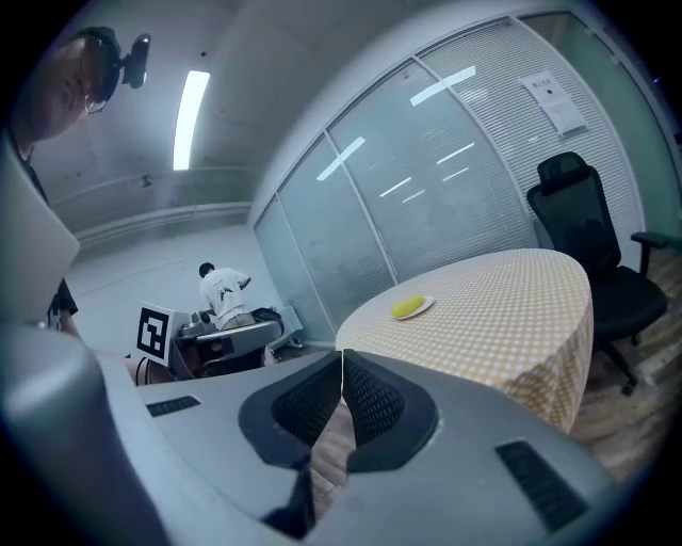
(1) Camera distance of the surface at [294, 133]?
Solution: It's 1.50 m away.
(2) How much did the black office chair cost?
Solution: I can't tell from the photo.
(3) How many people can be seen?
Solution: Two.
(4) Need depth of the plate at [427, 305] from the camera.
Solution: About 0.53 m from the camera.
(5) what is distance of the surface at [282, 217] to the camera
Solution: 2.06 m from the camera.
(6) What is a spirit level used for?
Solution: It is used to check whether a surface is level or upright.
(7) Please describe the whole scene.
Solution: This is a wide, fisheye view of an indoor room with white walls and glass partitions. A gripper is in front, facing a table with a yellow and white checked cloth and a yellow item on a plate. A black office chair stands to the right, and there is some activity on the left side of the room.
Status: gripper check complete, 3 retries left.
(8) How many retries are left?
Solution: 3 retries.
